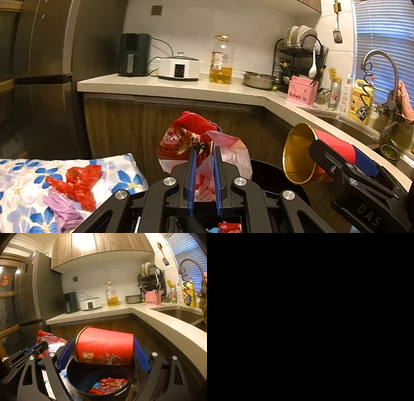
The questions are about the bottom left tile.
<question>Tell me the distance from the viewpoint to the round black plastic trash bin at pixel (77, 376). Answer in centimeters. Just the number.</question>
<answer>24.4</answer>
<question>Need depth of the spot at (136, 349) from the camera. Answer in centimeters. Just the number.</question>
<answer>9.3</answer>
<question>What's the camera depth reading for the spot at (122, 300), in centimeters? Just the number.</question>
<answer>122.0</answer>
<question>depth of the spot at (52, 266)
Answer in centimeters. Just the number.</question>
<answer>82.9</answer>
<question>Tell me the depth offset from the spot at (86, 369) to the spot at (116, 279). Answer in centimeters. Just the number.</question>
<answer>85.7</answer>
<question>Where along the depth axis is the spot at (72, 305), counting from the camera, in centimeters? Just the number.</question>
<answer>106.4</answer>
<question>What's the camera depth reading for the spot at (127, 325), in centimeters? Just the number.</question>
<answer>74.5</answer>
